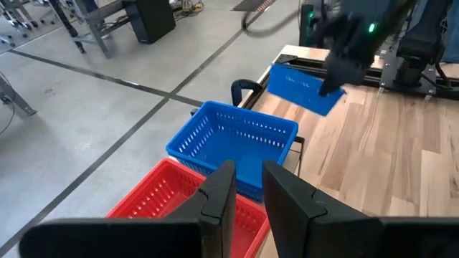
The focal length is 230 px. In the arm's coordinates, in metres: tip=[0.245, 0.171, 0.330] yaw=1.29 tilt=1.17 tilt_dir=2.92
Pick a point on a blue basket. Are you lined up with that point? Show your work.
Blue basket: at (228, 132)
Spot straight below the gripper: below the picture
Gap right in the picture ≈ -0.041 m
Gap up in the picture ≈ 0.221 m
Picture right, in the arm's axes = (cos(yaw), sin(yaw)) = (cos(1.29), sin(1.29)) = (0.277, 0.961)
Picture up, in the arm's axes = (-sin(yaw), cos(yaw)) = (-0.961, 0.277)
Move = gap right × picture right + gap up × picture up = -0.041 × (0.277, 0.961) + 0.221 × (-0.961, 0.277) = (-0.224, 0.022) m
Goal = tip + move = (0.245, 0.171) + (-0.224, 0.022) = (0.021, 0.193) m
Length of the move = √((-0.224)² + 0.022²) = 0.225 m
Lined up (within 0.02 m)? 0.225 ≥ 0.02, so no
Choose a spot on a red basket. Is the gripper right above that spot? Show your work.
Red basket: at (171, 183)
Spot straight below the gripper: below the picture
Gap right in the picture ≈ -0.115 m
Gap up in the picture ≈ 0.113 m
Picture right, in the arm's axes = (cos(yaw), sin(yaw)) = (cos(1.29), sin(1.29)) = (0.277, 0.961)
Picture up, in the arm's axes = (-sin(yaw), cos(yaw)) = (-0.961, 0.277)
Move = gap right × picture right + gap up × picture up = -0.115 × (0.277, 0.961) + 0.113 × (-0.961, 0.277) = (-0.140, -0.079) m
Goal = tip + move = (0.245, 0.171) + (-0.140, -0.079) = (0.105, 0.092) m
Length of the move = √((-0.140)² + (-0.079)²) = 0.161 m
Lined up (within 0.02 m)? 0.161 ≥ 0.02, so no
